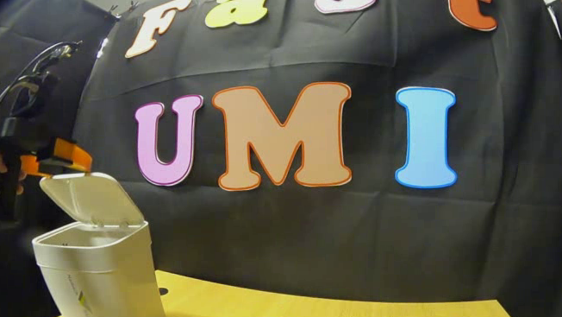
[request] Measure the straight-line distance from the bin at (104,293) to the spot at pixel (384,154). Roughly is fine.
[reply] 26in.
[request] Tell me how far into the scene the spot at pixel (443,55) sits, measured from the camera. Roughly is fine.
[reply] 26in.
